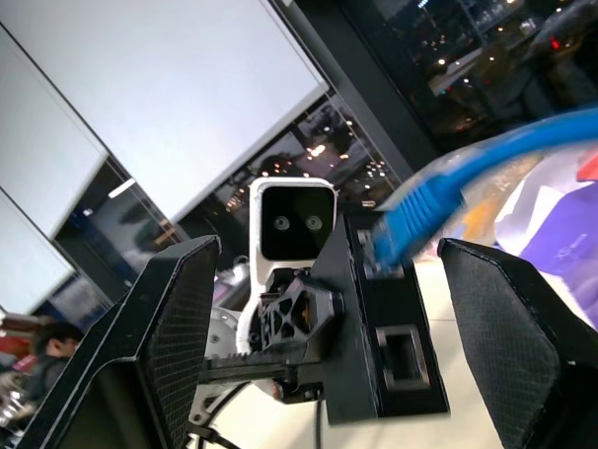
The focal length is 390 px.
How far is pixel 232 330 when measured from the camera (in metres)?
0.253

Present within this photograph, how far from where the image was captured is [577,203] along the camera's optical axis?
0.333 m

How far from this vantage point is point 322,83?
1.146m

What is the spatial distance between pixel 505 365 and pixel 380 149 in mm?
1088

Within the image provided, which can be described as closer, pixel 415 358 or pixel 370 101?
pixel 415 358

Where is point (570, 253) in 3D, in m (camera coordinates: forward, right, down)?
(0.300, 0.212, 0.022)

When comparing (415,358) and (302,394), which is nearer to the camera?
(415,358)

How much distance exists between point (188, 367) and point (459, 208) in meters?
0.065

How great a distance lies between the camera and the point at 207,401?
9.65 inches

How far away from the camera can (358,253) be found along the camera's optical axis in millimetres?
109

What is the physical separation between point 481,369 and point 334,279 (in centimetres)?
5.0

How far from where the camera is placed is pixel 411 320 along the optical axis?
102 millimetres

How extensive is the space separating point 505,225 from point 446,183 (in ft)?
0.996

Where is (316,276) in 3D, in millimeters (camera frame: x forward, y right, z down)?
(138, 6, 19)

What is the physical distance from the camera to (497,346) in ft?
0.244

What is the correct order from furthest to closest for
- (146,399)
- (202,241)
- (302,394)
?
(302,394) > (202,241) > (146,399)

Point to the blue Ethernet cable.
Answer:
(453, 184)

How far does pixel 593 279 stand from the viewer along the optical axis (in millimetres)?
302
